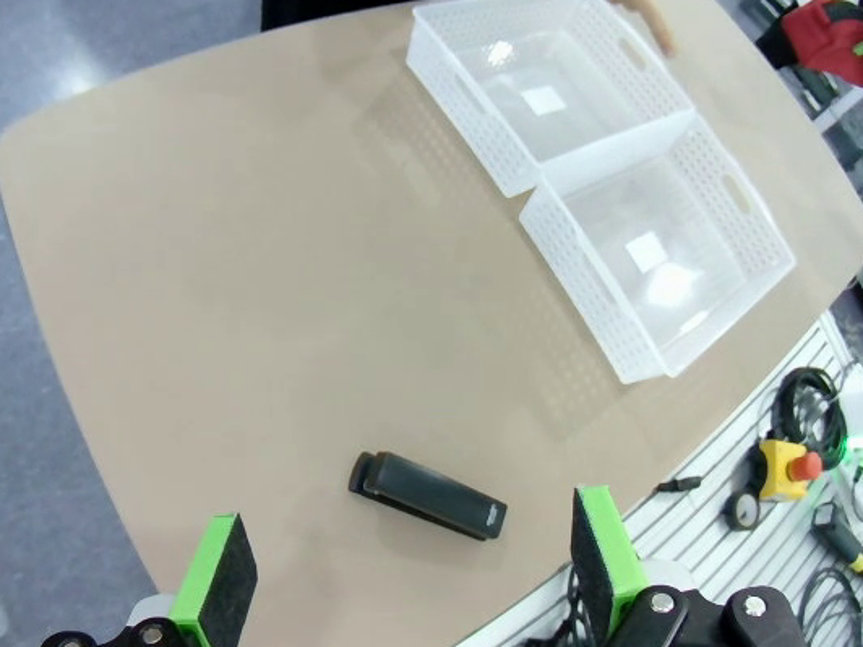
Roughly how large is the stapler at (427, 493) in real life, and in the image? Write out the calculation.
Actual span ~ 12.4 cm
Edge pixels: (354, 465), (504, 523)
Apparent span = sqrt((504 - 354)**2 + (523 - 465)**2) = 161 px
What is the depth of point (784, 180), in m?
0.693
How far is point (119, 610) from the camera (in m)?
1.186
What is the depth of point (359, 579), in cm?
42.7
